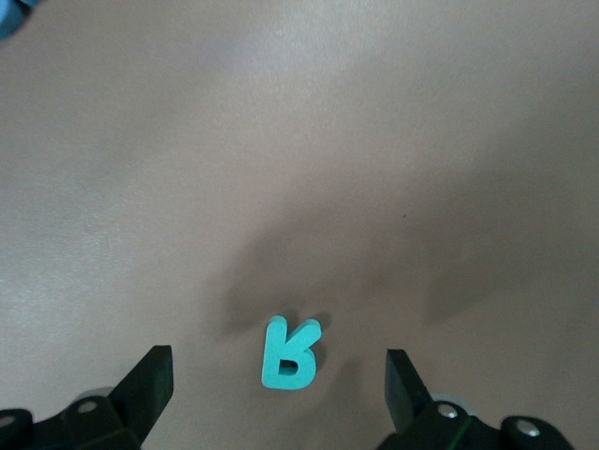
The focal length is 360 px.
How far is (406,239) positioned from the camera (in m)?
0.171

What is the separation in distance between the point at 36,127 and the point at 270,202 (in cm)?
10.6

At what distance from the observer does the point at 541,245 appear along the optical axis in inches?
6.89

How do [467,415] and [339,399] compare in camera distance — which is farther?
[339,399]

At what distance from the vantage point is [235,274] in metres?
0.170

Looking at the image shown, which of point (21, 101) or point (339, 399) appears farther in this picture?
point (339, 399)

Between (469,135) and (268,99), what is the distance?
0.303ft

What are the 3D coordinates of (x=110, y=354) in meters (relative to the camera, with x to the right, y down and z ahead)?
(-0.092, 0.061, 0.173)

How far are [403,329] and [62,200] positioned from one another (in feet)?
0.557

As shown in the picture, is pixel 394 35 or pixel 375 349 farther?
pixel 375 349

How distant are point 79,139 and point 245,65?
7.9cm

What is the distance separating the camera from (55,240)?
0.163 metres

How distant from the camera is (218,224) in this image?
165mm

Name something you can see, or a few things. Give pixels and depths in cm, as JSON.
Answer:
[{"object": "teal letter", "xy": [289, 354], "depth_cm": 17.0}]

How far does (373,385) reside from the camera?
0.182 meters

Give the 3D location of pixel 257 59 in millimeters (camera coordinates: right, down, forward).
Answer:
(-19, -72, 155)

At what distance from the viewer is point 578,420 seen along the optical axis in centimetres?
19.2

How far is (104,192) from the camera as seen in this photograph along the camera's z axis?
16.1cm
